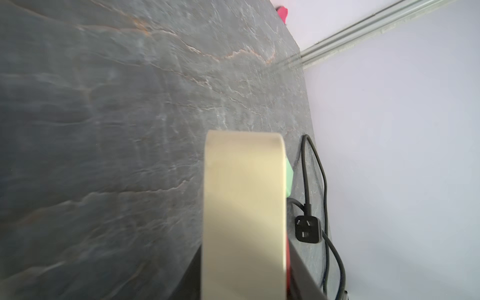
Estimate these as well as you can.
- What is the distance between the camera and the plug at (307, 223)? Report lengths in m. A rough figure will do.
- approximately 0.24 m
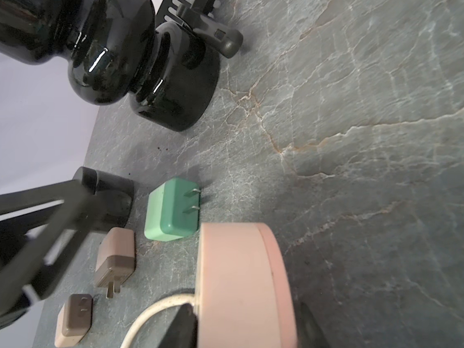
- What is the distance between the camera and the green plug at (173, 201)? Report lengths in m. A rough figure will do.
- approximately 0.21 m
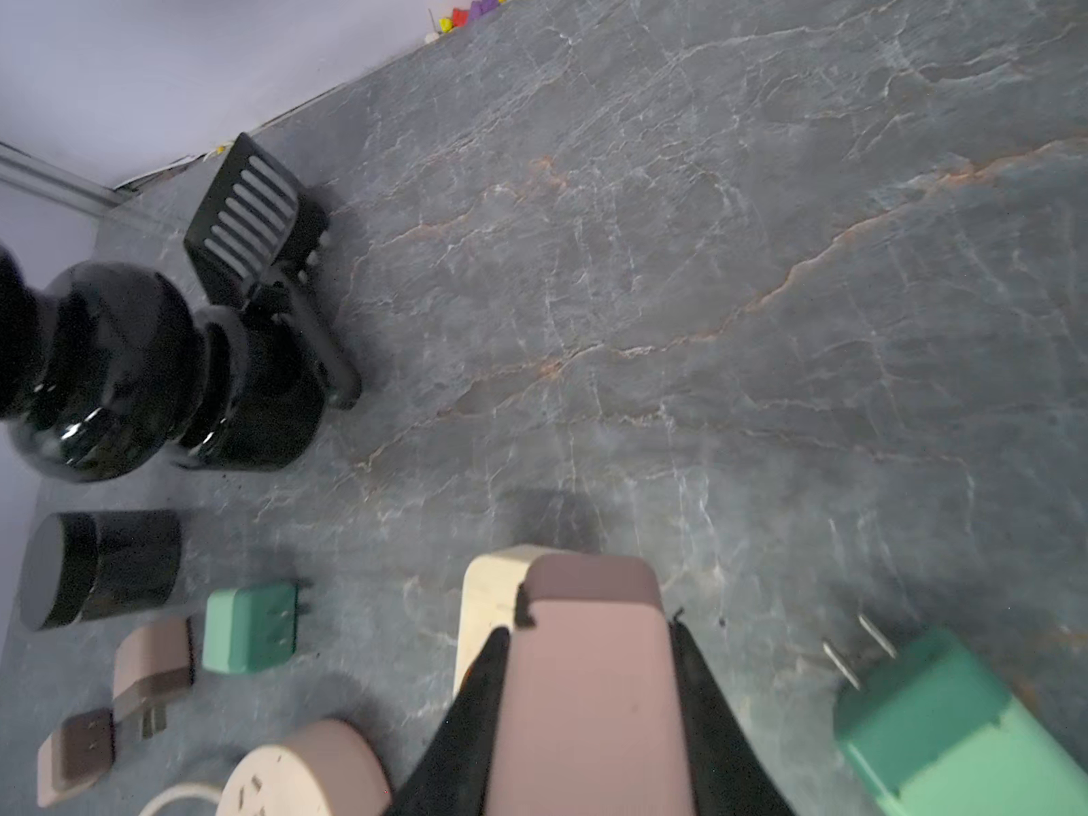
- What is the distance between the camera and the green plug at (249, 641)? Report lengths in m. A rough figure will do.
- approximately 0.24 m
